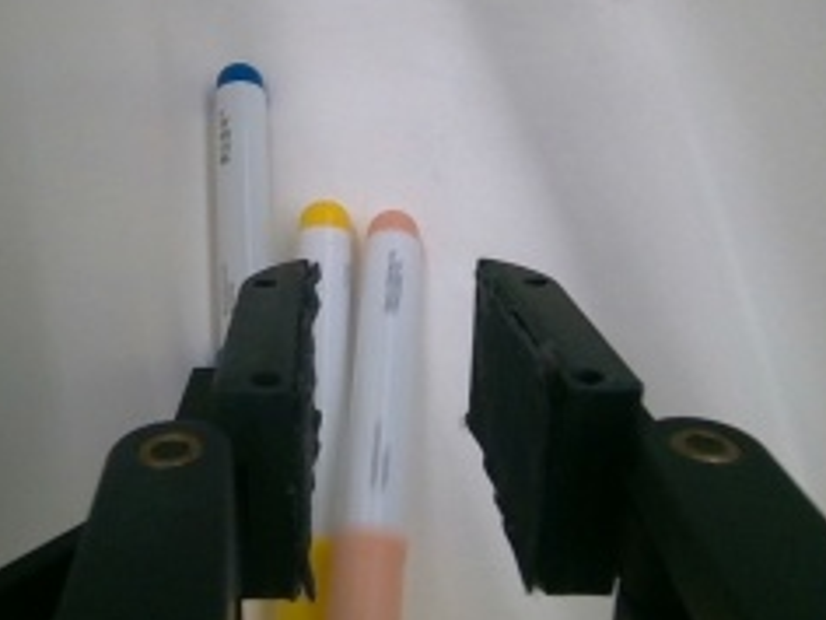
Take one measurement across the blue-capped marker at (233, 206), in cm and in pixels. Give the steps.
Actual span ≈ 1.7 cm
Endpoints: (207, 207), (270, 205)
Span in pixels = √((270 - 207)² + (207 - 205)²) = 63 px
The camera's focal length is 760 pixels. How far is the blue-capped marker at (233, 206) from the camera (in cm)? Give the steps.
Depth = focal length · actual span / span in pixels = 760 · 1.7 / 63 = 20.5 cm
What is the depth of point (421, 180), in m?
0.229
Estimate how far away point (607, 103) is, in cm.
23.8
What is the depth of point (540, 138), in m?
0.234
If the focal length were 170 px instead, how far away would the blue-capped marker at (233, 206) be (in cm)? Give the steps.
Depth = focal length · actual span / span in pixels = 170 · 1.7 / 63 = 4.6 cm
